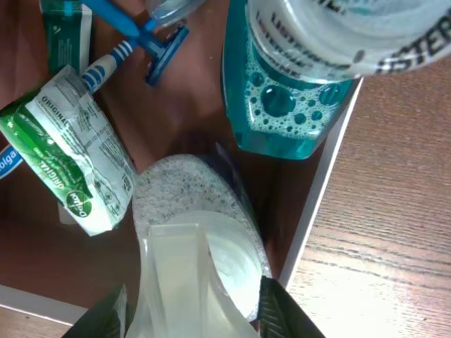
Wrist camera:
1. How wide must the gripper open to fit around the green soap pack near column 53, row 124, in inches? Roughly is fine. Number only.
2
